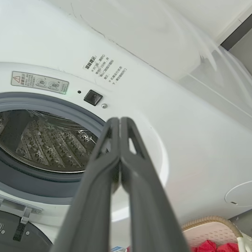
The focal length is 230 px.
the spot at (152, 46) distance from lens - 34.8 centimetres
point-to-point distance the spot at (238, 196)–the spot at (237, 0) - 65.6 centimetres
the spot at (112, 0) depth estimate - 37.8 centimetres
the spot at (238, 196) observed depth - 50.9 centimetres
